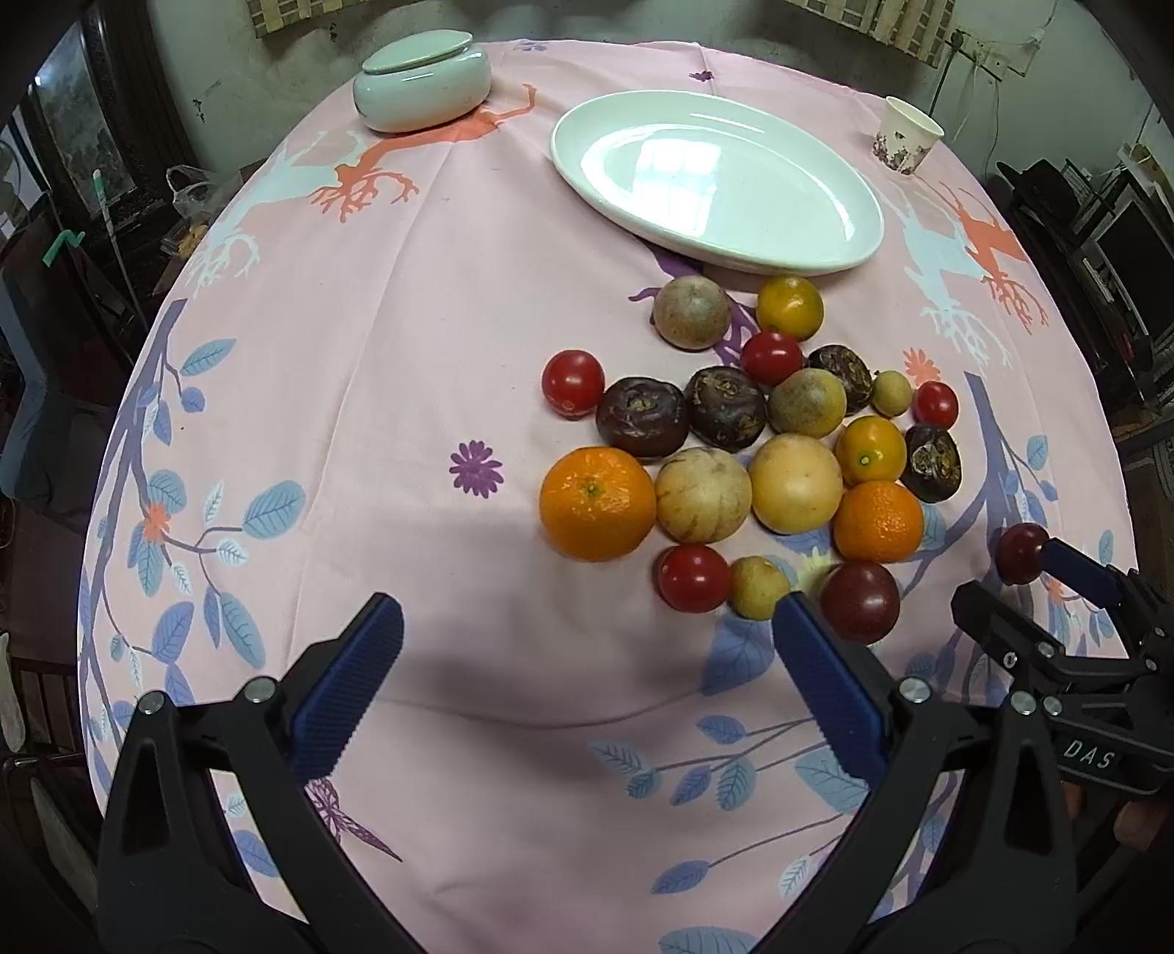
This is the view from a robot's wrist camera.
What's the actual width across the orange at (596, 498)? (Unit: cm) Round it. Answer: 4 centimetres
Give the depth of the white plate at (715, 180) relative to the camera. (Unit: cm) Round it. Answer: 29 centimetres
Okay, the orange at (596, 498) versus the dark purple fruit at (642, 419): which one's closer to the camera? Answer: the orange
